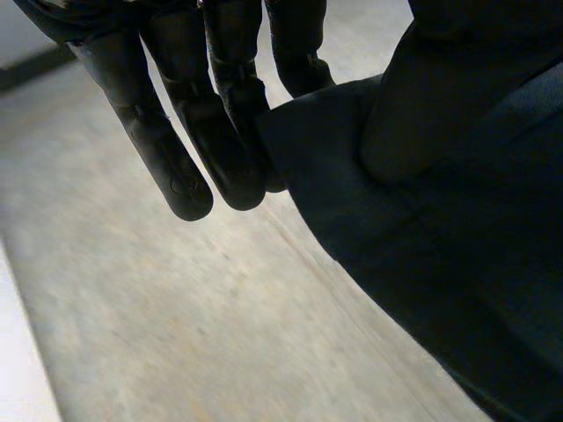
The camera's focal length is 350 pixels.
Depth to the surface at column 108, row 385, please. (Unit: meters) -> Approximately 0.673 m
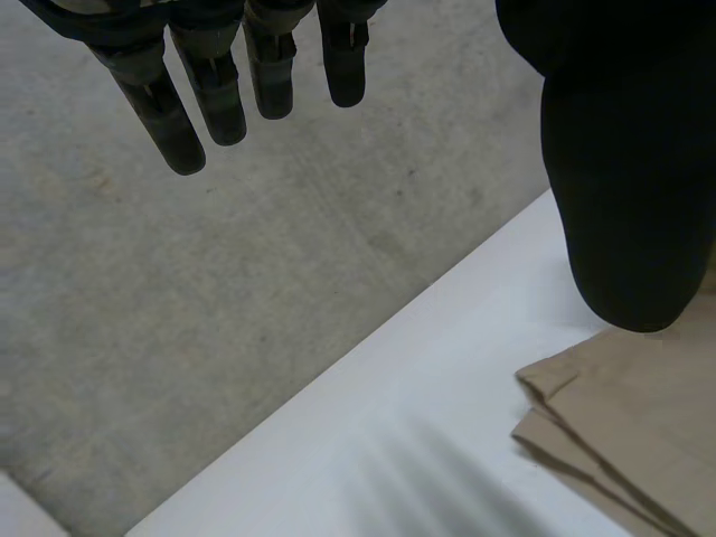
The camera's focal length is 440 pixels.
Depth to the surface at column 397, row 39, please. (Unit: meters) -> Approximately 0.696 m
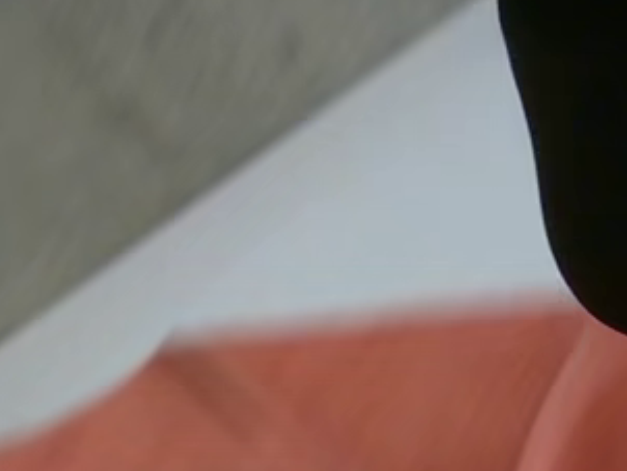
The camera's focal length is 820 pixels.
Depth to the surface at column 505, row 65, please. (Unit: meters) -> Approximately 0.650 m
